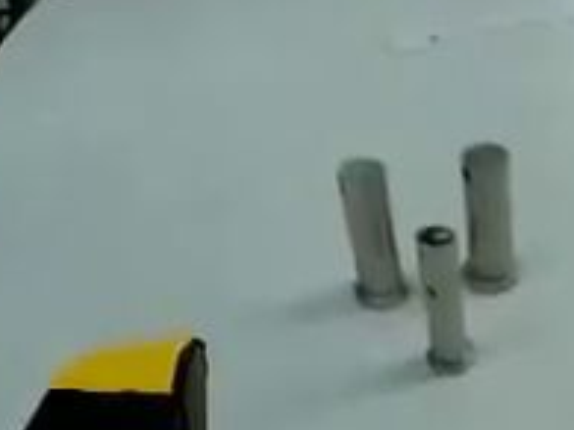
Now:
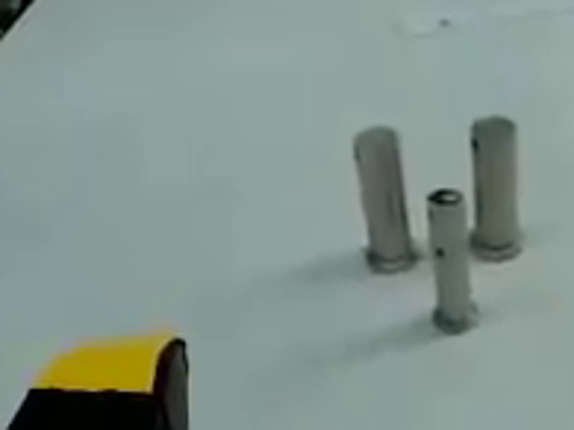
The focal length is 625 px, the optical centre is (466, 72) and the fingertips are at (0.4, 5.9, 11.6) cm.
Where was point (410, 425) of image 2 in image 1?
out of view
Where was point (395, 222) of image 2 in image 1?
[384, 254]
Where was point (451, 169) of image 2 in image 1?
[441, 203]
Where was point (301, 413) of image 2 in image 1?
out of view
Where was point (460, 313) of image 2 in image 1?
[455, 353]
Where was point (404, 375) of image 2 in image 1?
[400, 413]
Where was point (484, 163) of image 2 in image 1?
[476, 193]
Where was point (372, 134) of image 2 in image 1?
[357, 165]
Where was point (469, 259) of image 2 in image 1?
[463, 293]
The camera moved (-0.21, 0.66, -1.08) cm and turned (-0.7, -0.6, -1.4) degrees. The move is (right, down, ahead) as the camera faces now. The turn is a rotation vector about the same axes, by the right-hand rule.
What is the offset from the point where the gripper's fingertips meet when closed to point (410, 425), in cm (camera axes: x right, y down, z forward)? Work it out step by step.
Same point in image 1: out of view, so can't triangulate
Depth ~ 19.2 cm
Right of the camera ~ -2.0 cm
Down from the camera ~ 12.3 cm
From the fingertips = (right, down, depth) - fingertips = (-2.0, 12.3, 19.2) - (0.4, 5.9, 11.6) = (-2.4, 6.4, 7.6) cm
Between the fingers? no
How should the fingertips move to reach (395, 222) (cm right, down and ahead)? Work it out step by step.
Same point in image 1: (384, 254)
Lens distortion: too large to triangulate
Depth ~ 26.2 cm
Right of the camera = (x - centre x) * depth / focal length = (395 - 466) * 26.2 / 625 = -3.0 cm
Down from the camera = (y - centre y) * depth / focal length = (222 - 72) * 26.2 / 625 = 6.3 cm
From the fingertips = (right, down, depth) - fingertips = (-3.0, 6.3, 26.2) - (0.4, 5.9, 11.6) = (-3.4, 0.4, 14.6) cm
Between the fingers? no
